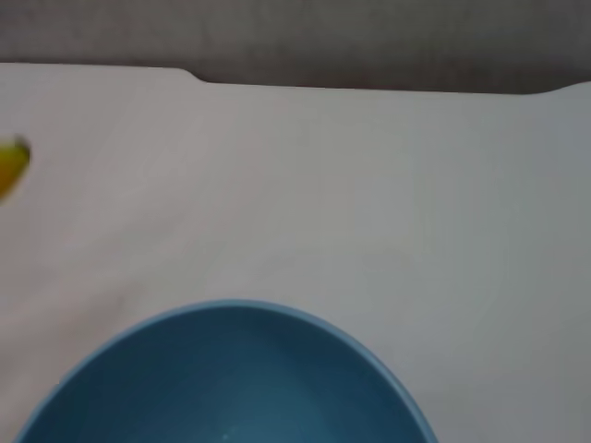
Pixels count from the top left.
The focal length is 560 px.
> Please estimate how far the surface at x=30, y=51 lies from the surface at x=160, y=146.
Roughly 0.292 m
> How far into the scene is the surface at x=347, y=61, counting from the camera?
Roughly 0.528 m
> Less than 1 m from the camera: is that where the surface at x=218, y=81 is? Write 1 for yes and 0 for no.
1
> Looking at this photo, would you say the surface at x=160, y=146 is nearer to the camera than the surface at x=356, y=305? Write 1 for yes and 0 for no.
0
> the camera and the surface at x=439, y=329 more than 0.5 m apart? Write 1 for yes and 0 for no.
0
